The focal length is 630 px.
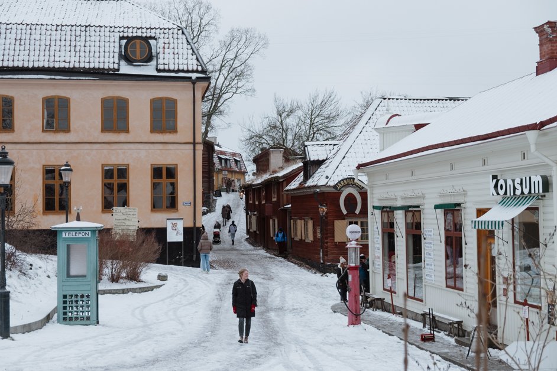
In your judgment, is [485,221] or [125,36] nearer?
[485,221]

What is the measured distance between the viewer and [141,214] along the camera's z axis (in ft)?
91.8

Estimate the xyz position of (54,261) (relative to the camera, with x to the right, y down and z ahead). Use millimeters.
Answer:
(-6630, 2251, 18766)

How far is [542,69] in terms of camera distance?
14.1 meters

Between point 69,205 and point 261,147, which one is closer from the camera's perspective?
point 69,205

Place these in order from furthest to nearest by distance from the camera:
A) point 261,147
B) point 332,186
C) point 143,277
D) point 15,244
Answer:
point 261,147 > point 332,186 > point 143,277 > point 15,244

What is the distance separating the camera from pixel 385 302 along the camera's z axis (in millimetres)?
17312

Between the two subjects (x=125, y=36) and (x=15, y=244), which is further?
(x=125, y=36)

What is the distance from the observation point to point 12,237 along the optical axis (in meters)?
16.6

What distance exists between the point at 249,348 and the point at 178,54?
19.1m

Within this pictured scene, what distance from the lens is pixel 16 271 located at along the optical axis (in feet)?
49.1

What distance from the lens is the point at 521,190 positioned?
1069 cm

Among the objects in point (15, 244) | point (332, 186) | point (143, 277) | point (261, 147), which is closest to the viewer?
point (15, 244)

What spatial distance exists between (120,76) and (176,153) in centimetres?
415

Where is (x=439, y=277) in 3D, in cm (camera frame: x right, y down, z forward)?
(360, 207, 1420)

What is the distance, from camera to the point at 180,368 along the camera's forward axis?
10.3 meters

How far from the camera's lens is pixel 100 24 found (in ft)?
95.0

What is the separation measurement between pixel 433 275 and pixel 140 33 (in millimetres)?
19377

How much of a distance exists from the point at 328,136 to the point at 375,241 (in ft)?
124

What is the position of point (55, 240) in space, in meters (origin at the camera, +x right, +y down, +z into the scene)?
(-9.61, 2.38, 27.28)

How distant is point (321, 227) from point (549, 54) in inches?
643

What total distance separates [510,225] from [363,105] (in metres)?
48.8

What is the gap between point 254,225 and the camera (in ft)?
164
